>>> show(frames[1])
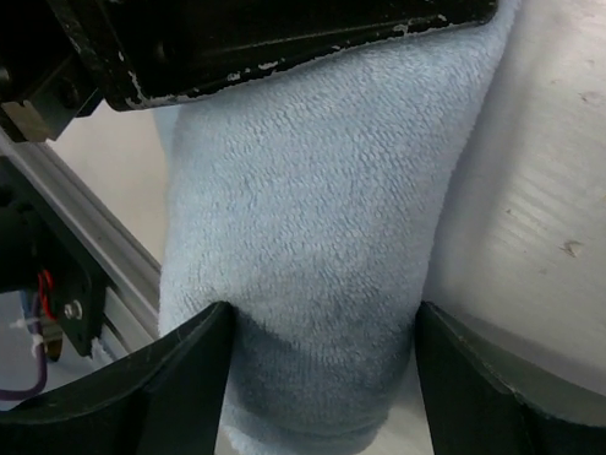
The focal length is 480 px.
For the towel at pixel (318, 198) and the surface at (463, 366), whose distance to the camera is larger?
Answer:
The towel at pixel (318, 198).
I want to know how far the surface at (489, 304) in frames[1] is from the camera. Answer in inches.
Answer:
5.3 in, roughly.
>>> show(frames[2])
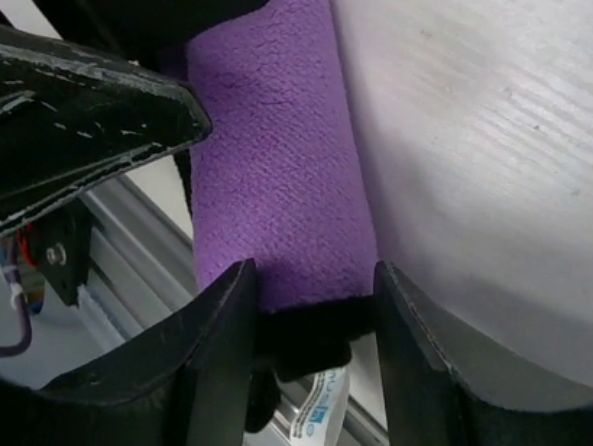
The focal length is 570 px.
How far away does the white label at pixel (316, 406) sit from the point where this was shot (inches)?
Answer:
Roughly 6.9 in from the viewpoint.
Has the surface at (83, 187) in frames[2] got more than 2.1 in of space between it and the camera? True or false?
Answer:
True
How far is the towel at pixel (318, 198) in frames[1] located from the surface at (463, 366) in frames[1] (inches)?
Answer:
roughly 2.1 in
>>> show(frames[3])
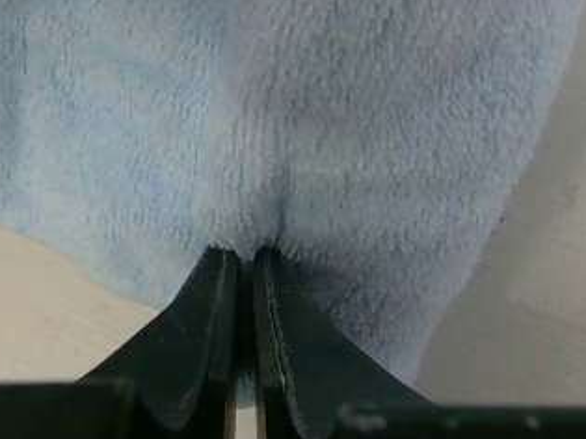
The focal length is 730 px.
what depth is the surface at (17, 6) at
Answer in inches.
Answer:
I'd say 6.2 in.
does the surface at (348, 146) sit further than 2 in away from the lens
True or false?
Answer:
True
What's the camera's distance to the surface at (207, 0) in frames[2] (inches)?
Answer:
Roughly 6.7 in.
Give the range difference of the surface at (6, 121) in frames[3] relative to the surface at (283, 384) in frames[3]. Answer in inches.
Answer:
It's 3.5 in deeper.
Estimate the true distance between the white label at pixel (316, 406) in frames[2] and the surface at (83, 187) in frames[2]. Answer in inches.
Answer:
Looks like 3.7 in.
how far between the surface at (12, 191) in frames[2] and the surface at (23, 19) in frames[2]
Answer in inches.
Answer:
It's about 9.3 in.
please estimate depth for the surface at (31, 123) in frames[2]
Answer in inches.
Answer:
Roughly 4.9 in from the viewpoint.
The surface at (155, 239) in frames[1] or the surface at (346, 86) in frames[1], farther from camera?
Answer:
The surface at (155, 239) in frames[1].
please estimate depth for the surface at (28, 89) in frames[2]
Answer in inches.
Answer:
Approximately 4.6 in.
